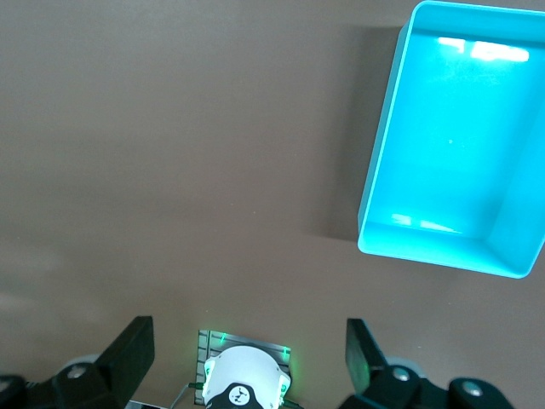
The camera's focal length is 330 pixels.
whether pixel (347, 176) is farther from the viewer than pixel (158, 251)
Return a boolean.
False
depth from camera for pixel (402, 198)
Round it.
Around 54 cm.
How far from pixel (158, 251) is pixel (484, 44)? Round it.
Around 64 cm.
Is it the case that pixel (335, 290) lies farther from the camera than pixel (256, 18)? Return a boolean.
True
